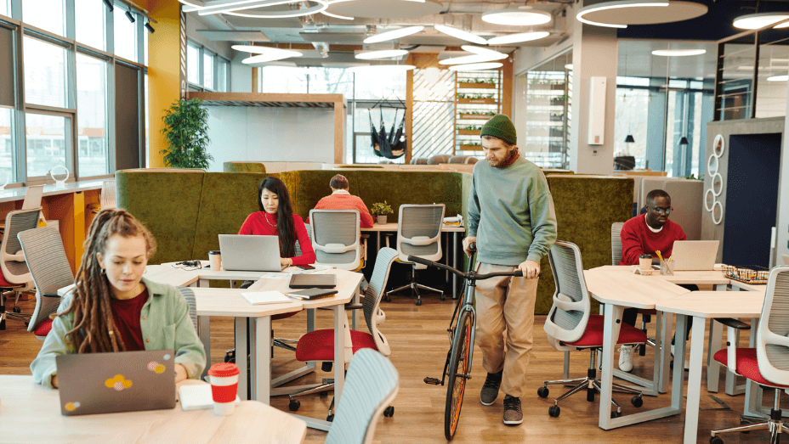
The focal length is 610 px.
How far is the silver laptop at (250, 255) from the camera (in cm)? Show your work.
Edges: (220, 252), (279, 253)
Actual span ≈ 35.9 cm
Apparent span = √((279 - 220)² + (253 - 252)²) = 59 px
Distance from the camera = focal length × actual span / apparent span = 610 × 35.9 / 59 = 371.2 cm
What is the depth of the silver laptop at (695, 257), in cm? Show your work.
Edges: (671, 255), (716, 255)
Actual span ≈ 30.8 cm
Apparent span = 716 - 671 = 45 px
Distance from the camera = focal length × actual span / apparent span = 610 × 30.8 / 45 = 417.5 cm
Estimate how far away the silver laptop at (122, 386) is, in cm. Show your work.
Edges: (58, 385), (174, 379)
Actual span ≈ 31.4 cm
Apparent span = √((174 - 58)² + (385 - 379)²) = 116 px
Distance from the camera = focal length × actual span / apparent span = 610 × 31.4 / 116 = 165.1 cm
